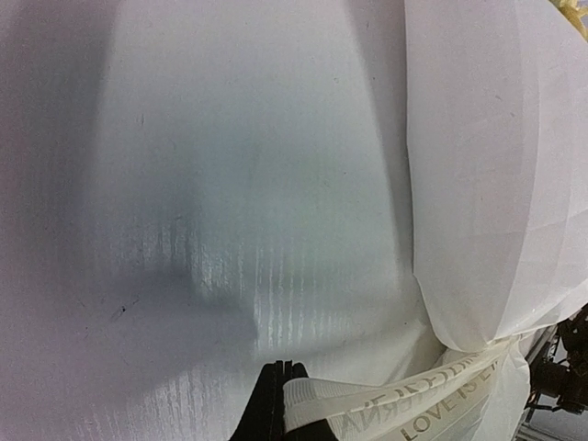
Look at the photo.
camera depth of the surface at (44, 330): 0.071 metres
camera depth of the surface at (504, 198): 0.088 metres
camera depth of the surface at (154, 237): 0.088 metres
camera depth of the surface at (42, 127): 0.067 metres
